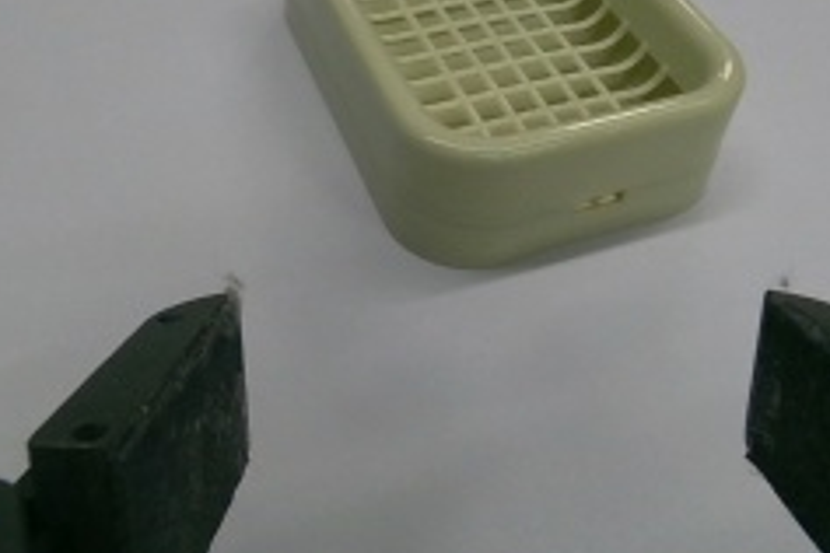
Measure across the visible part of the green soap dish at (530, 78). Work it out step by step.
True span ≈ 10.4 cm
Edge pixels: (313, 71), (740, 71)
Apparent span = 740 - 313 = 427 px
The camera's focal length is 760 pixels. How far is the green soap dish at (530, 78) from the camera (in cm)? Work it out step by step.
Depth = focal length × true span / apparent span = 760 × 10.4 / 427 = 18.5 cm
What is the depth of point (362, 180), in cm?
18.6
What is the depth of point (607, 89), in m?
0.194
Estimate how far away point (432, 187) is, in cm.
15.8
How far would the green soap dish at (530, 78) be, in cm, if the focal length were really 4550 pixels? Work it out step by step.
Depth = focal length × true span / apparent span = 4550 × 10.4 / 427 = 110.8 cm
